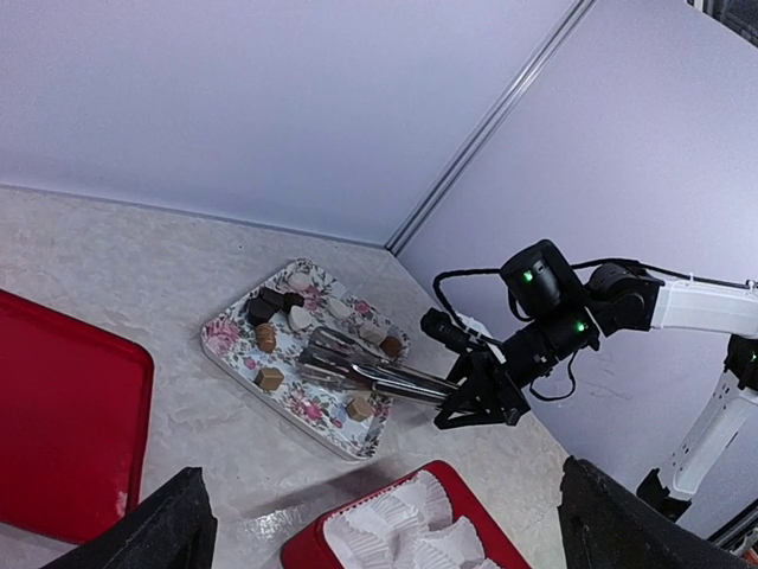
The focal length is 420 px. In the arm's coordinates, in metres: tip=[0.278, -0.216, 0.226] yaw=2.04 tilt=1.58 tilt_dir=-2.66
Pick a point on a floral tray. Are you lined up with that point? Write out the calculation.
Floral tray: pixel (231, 334)
Where the gripper would land if lowered vertically: below the picture
Error right in the picture: about -0.051 m
Error up in the picture: about 0.299 m
Picture right, in the arm's axes = (cos(yaw), sin(yaw)) = (cos(2.04), sin(2.04)) = (-0.452, 0.892)
Picture up, in the arm's axes = (-sin(yaw), cos(yaw)) = (-0.892, -0.452)
Move = error right * picture right + error up * picture up = -0.051 * (-0.452, 0.892) + 0.299 * (-0.892, -0.452) = (-0.244, -0.181) m
New position = tip + move = (0.278, -0.216) + (-0.244, -0.181) = (0.034, -0.397) m
Length of the move = sqrt((-0.244)^2 + (-0.181)^2) = 0.304 m
Lined up (within 0.02 m)? 0.304 >= 0.02, so no
